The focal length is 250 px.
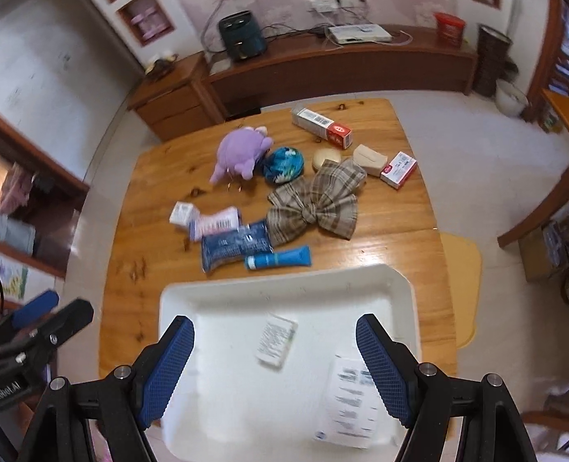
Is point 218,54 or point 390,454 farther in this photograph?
point 218,54

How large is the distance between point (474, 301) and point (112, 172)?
240.7 centimetres

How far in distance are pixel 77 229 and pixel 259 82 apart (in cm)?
185.0

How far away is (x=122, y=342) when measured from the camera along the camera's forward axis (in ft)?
1.23

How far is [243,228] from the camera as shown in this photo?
15.21 inches

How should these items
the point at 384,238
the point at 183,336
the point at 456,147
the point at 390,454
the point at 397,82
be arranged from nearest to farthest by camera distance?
the point at 183,336
the point at 390,454
the point at 384,238
the point at 456,147
the point at 397,82

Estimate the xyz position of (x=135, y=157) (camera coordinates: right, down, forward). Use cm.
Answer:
(-119.9, -62.4, 175.1)

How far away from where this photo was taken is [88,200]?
1.75 meters

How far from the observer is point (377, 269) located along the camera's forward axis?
272 millimetres

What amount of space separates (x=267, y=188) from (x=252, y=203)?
3.8cm

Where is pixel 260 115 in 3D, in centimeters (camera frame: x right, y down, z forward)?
(-5.1, -26.1, 52.8)

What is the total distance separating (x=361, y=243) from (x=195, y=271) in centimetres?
26.7

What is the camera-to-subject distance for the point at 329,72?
4.248 feet

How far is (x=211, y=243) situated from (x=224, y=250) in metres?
0.03

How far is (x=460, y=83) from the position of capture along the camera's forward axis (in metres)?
1.22

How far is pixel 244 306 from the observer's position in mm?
349

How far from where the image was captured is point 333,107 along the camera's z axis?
1.598 ft

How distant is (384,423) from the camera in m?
0.24

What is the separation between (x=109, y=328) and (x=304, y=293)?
1.310 ft

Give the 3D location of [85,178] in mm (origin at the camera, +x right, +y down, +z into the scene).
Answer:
(-1832, -537, 1795)

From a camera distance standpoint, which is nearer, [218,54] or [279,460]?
[279,460]

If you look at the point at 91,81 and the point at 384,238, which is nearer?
the point at 384,238

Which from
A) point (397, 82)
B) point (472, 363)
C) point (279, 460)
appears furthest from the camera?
point (397, 82)
